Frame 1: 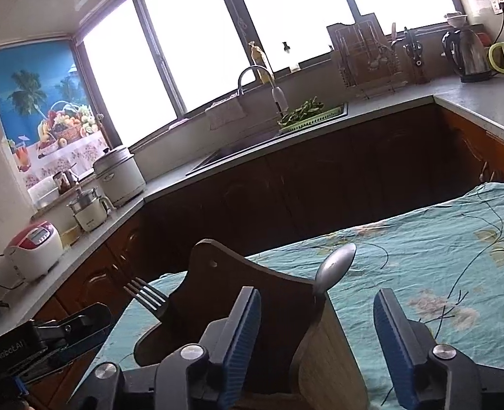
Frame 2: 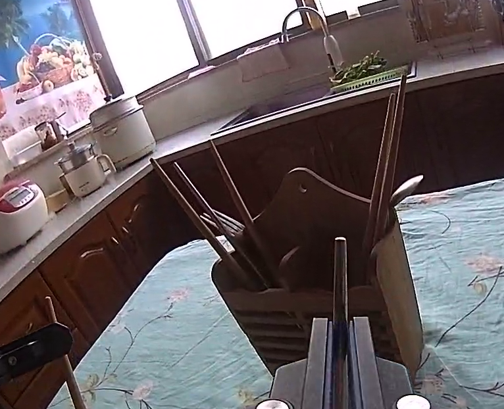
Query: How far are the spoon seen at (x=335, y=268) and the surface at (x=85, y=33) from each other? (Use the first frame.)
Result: 2.56 m.
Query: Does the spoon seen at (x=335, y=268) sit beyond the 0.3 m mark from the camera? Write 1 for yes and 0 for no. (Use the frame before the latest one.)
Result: 0
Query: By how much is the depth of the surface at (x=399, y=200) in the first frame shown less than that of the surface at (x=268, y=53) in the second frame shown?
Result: 0.67 m.
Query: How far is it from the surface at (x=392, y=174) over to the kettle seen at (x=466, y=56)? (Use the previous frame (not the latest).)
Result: 0.56 m.
